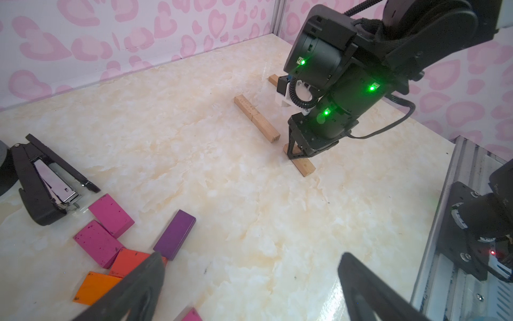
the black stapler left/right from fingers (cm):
left by 30.3
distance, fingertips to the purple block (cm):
20.2
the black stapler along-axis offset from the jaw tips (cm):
16.4
